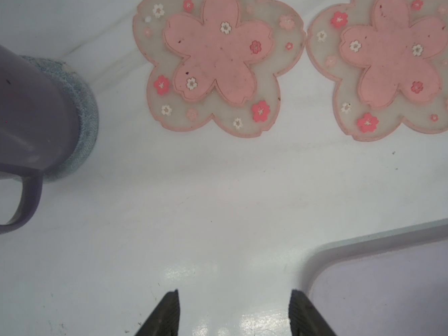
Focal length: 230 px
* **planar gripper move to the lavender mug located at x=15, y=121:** 13 cm left and 6 cm up
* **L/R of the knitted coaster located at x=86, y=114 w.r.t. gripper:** Left
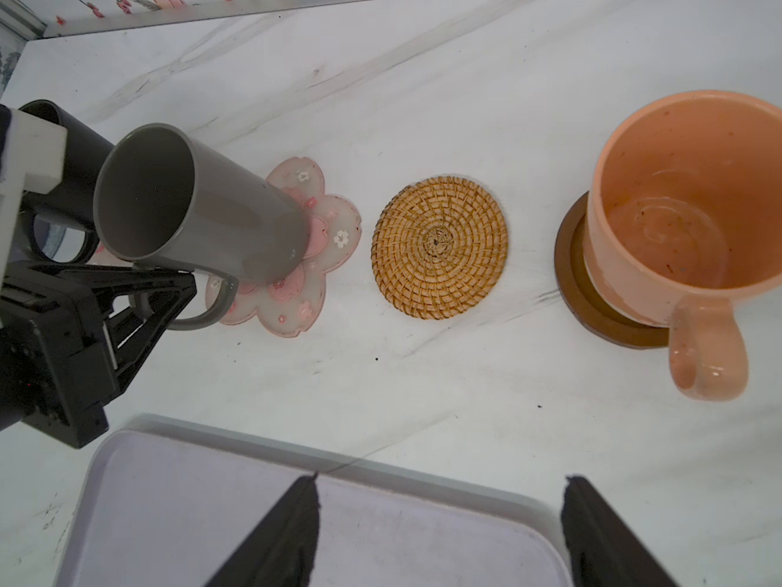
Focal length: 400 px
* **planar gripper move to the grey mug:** 14 cm left and 3 cm up
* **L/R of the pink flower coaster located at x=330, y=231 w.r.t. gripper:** Left
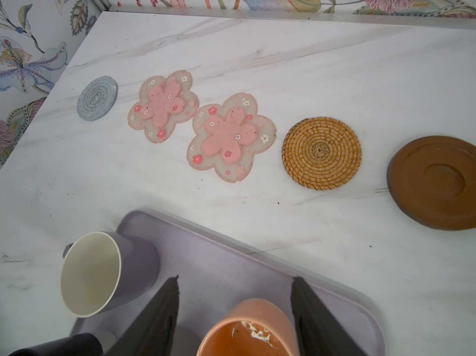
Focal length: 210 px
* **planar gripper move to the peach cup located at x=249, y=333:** 2 cm right and 18 cm down
